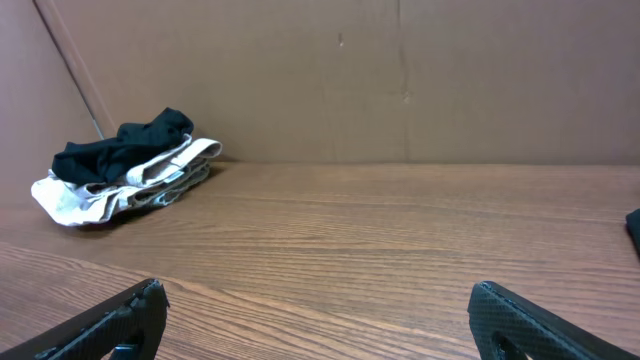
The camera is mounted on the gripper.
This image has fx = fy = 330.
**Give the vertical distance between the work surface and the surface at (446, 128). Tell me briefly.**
It's 7 centimetres up.

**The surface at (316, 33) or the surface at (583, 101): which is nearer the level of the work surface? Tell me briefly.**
The surface at (583, 101) is lower.

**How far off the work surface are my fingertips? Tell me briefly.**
The drop is 19 centimetres.

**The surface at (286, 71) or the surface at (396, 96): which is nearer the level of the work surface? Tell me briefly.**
It's the surface at (396, 96).

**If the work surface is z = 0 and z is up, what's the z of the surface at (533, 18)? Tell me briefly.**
It's 23 centimetres up.

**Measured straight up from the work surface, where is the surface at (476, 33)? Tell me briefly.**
It's 22 centimetres up.

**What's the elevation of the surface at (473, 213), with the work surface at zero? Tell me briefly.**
Its height is 0 centimetres.

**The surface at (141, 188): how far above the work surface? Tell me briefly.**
It's 6 centimetres up.

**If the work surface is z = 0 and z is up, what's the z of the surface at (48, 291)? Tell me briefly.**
It's 0 centimetres up.

